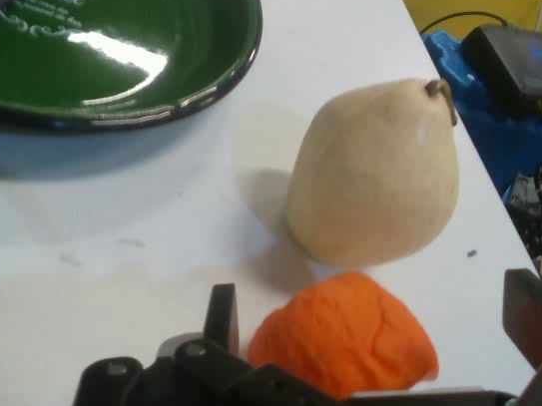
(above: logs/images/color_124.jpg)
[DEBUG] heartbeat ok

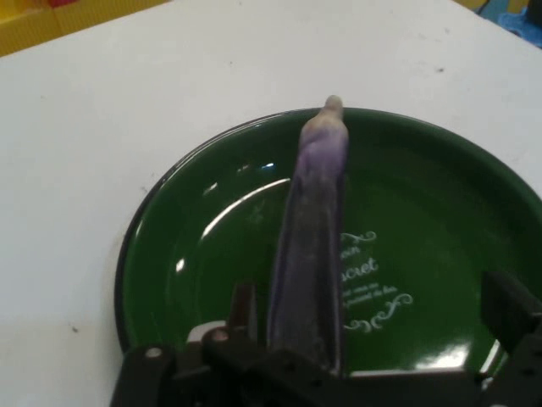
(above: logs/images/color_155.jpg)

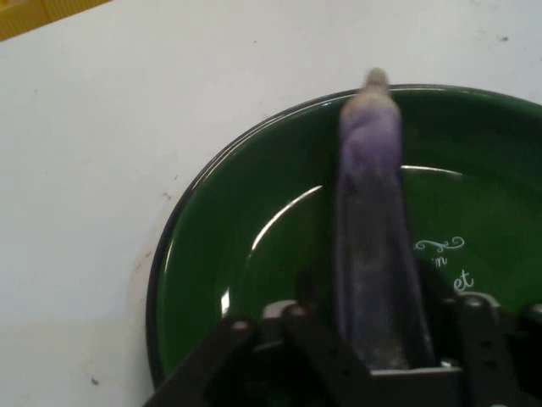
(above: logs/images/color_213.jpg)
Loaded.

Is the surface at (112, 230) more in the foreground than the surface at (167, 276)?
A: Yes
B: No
B
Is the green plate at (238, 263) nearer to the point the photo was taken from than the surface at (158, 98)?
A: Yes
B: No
A
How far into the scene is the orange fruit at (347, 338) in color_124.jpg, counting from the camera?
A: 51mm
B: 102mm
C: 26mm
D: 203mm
D
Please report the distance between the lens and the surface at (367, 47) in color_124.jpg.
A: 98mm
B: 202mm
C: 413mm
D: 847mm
C
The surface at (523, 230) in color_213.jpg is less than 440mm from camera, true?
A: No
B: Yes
B
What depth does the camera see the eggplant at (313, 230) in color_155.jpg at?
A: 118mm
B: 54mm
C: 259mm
C
